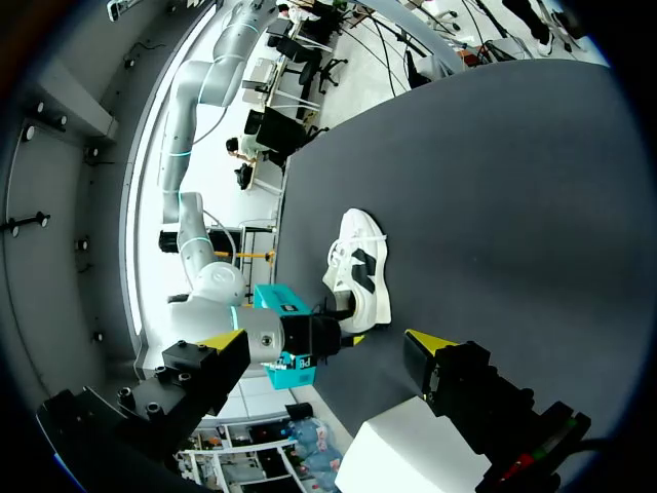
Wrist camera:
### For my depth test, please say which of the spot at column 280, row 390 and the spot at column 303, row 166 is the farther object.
the spot at column 280, row 390

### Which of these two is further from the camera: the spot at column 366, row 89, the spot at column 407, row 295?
the spot at column 366, row 89

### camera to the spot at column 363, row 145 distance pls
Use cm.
56.3 cm

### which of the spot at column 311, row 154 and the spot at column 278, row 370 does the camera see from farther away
the spot at column 311, row 154

